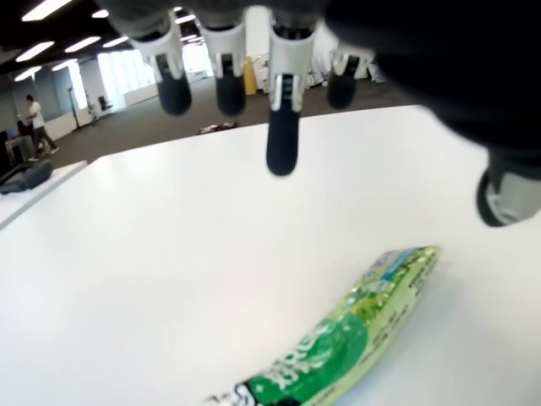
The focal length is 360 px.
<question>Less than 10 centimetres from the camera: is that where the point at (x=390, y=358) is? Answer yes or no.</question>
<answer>No</answer>
